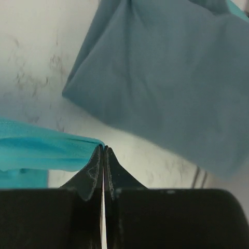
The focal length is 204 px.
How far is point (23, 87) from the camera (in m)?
0.249
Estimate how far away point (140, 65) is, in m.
0.232
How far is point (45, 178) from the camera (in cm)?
25.6
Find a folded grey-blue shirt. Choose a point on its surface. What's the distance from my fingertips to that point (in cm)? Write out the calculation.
Where the fingertips would meet: pixel (103, 153), depth ≈ 14.9 cm
Folded grey-blue shirt: pixel (175, 77), depth ≈ 22.7 cm
Forward = object depth - fingertip depth = 22.7 - 14.9 = 7.8 cm
Right of the fingertips ≈ 7.9 cm
Down from the fingertips ≈ -7.3 cm
Distance = √(forward² + right² + down²) = √(7.8² + 7.9² + (-7.3)²) = 13.3 cm
